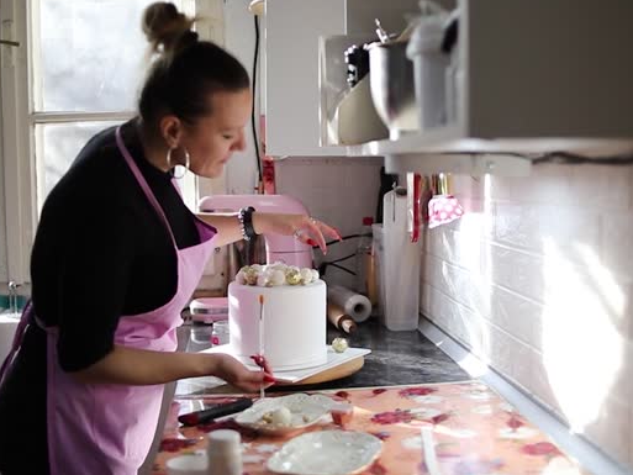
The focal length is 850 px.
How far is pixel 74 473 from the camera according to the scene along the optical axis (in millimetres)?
1526

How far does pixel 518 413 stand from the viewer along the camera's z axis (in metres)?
1.51

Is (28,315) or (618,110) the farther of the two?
(28,315)

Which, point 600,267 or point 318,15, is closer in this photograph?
point 600,267

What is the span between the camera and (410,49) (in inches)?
40.3

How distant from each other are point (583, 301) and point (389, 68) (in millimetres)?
472

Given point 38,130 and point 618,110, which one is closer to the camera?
point 618,110

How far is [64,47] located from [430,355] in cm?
179

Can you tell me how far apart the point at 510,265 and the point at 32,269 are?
893mm

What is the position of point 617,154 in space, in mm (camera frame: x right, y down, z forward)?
(410, -113, 1148)

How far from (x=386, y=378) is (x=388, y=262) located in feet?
2.20

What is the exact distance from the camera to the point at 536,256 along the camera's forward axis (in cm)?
151

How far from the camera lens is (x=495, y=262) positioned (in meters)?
1.77

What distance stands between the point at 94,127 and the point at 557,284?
2090mm

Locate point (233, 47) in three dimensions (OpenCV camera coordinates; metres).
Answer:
(-0.29, -0.67, 3.00)

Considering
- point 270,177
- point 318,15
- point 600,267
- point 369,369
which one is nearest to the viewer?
point 600,267

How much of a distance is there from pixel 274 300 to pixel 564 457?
0.73 m

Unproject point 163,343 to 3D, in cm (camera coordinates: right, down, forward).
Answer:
(-28, 20, 159)

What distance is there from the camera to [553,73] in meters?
0.84

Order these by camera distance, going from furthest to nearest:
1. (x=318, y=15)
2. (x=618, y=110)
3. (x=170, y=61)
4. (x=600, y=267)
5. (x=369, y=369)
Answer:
(x=318, y=15) > (x=369, y=369) > (x=170, y=61) > (x=600, y=267) > (x=618, y=110)

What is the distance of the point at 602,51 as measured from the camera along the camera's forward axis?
0.85 metres

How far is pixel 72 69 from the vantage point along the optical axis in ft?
10.00

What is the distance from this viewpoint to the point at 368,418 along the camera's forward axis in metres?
1.55
